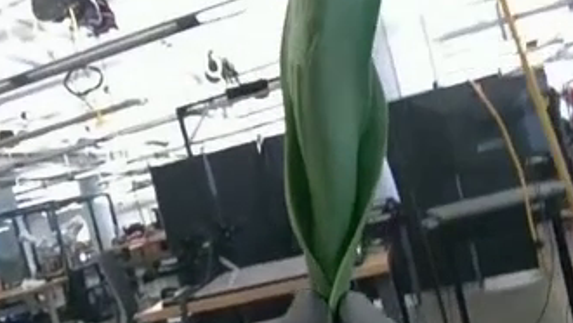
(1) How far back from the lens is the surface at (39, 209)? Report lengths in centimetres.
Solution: 538 cm
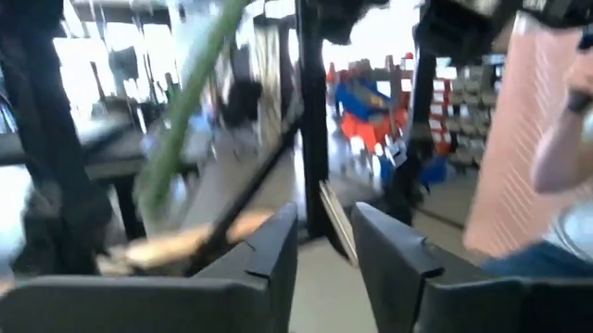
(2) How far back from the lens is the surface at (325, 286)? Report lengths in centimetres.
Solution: 41 cm
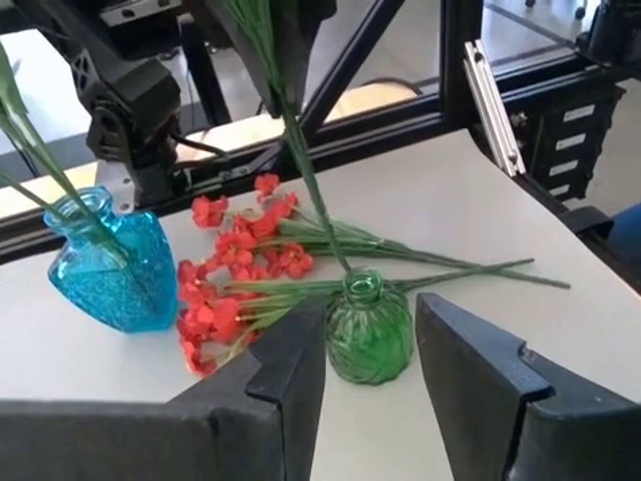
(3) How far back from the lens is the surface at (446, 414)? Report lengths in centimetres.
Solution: 9 cm
